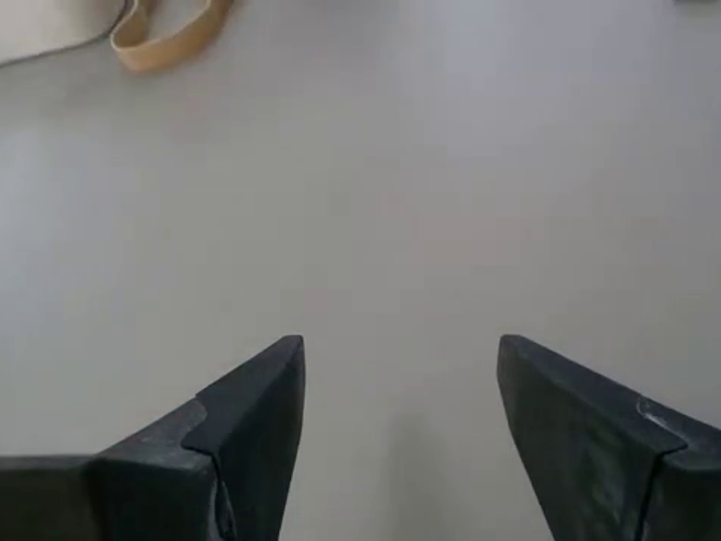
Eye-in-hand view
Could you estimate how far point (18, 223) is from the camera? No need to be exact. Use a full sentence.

Point (18, 223) has a depth from the camera of 25cm.

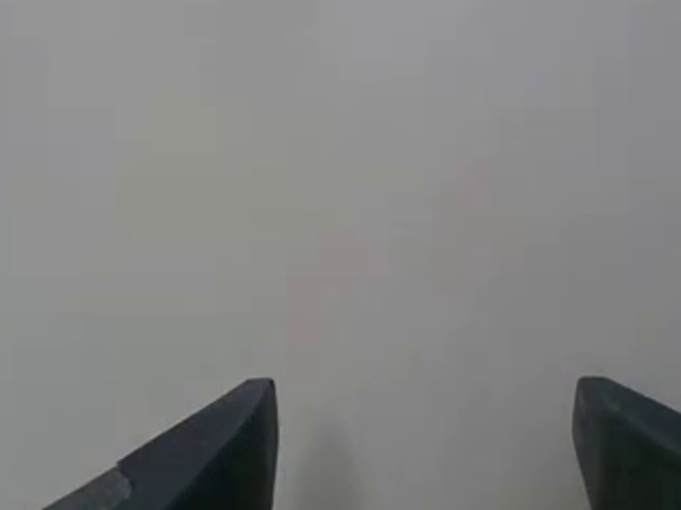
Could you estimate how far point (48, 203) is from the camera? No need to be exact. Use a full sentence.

Point (48, 203) has a depth from the camera of 16cm.

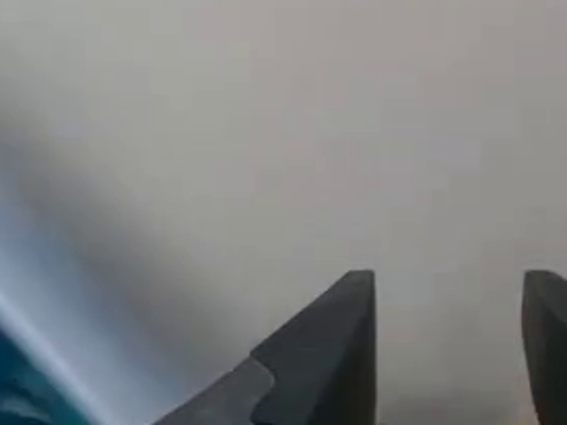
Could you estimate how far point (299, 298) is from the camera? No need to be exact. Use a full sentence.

Point (299, 298) has a depth from the camera of 20cm.

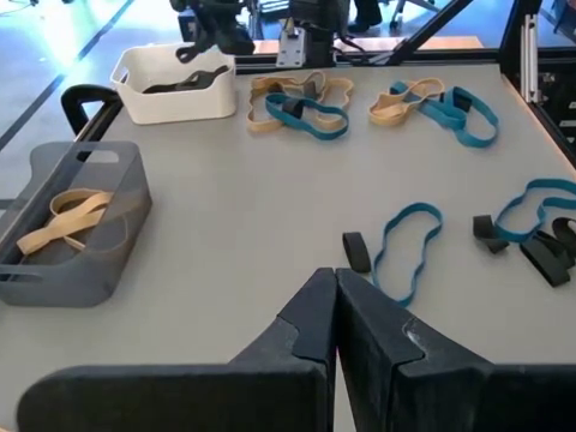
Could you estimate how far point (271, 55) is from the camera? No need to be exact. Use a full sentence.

Point (271, 55) has a depth from the camera of 80cm.

